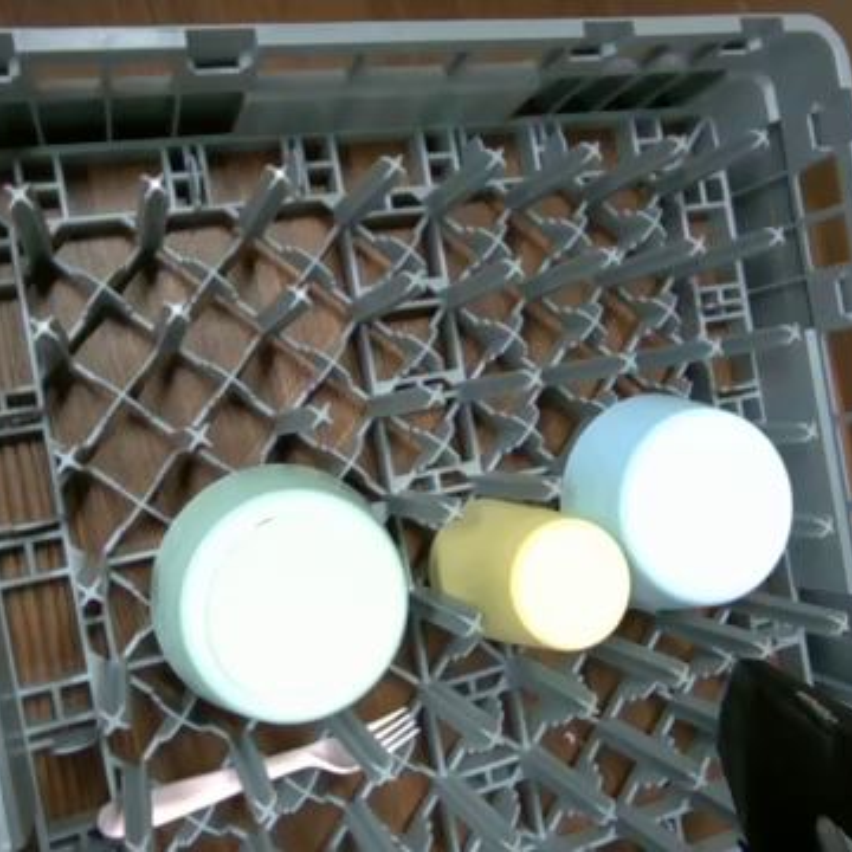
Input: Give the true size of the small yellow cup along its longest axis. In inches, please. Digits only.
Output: 4
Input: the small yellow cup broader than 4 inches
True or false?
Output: False
